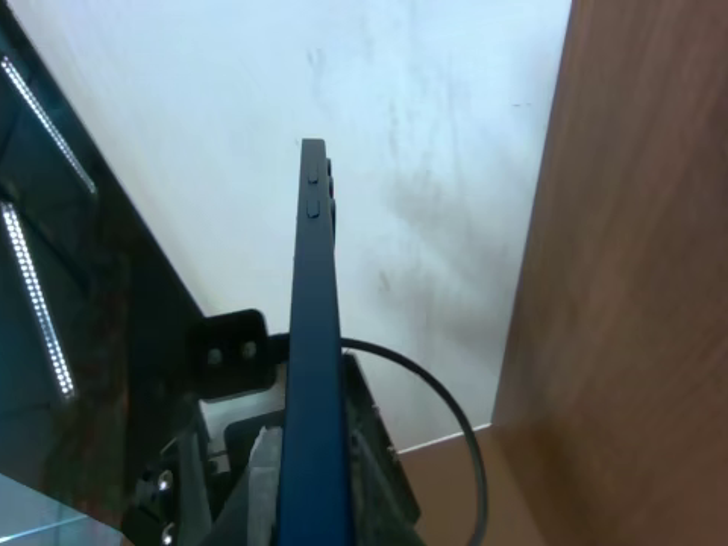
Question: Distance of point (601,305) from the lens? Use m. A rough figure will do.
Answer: 0.46

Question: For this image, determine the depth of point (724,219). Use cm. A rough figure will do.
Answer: 31

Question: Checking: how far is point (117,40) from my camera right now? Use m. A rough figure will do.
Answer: 0.31

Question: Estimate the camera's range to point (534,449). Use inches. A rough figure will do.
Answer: 30

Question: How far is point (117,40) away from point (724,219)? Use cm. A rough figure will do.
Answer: 40

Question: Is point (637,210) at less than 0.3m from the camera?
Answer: no

